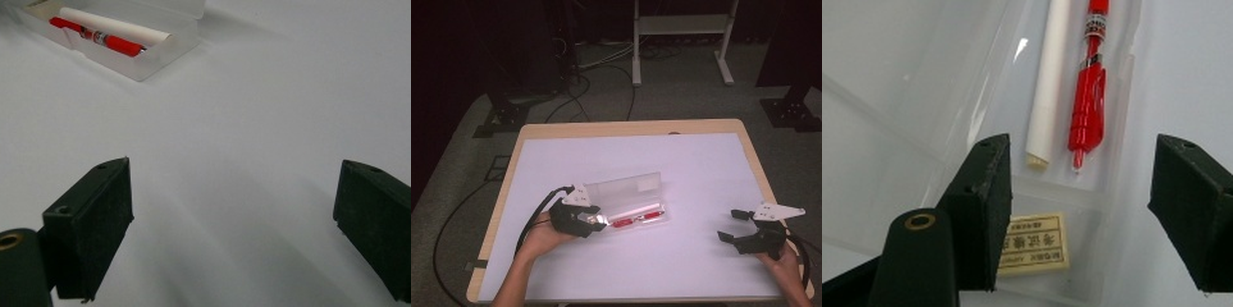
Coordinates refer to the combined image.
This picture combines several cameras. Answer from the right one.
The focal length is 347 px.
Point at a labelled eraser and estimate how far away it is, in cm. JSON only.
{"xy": [1033, 243], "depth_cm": 13.9}
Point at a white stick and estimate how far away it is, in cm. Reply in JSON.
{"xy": [1050, 59], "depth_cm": 18.4}
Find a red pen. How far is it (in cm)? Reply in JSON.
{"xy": [1090, 83], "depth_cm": 17.7}
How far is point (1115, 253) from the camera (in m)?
0.150
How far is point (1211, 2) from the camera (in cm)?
21.5
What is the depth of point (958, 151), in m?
0.173
